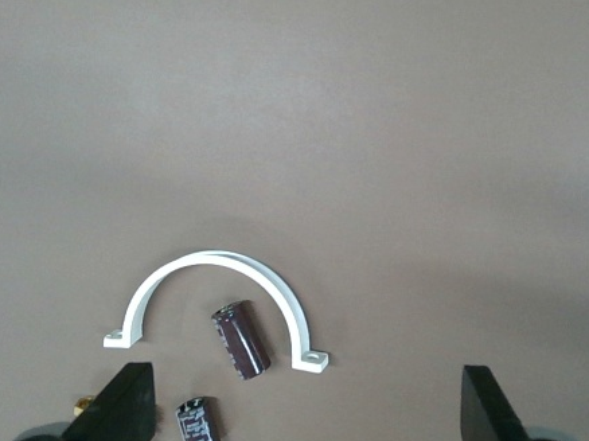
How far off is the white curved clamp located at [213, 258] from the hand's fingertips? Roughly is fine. 12 inches
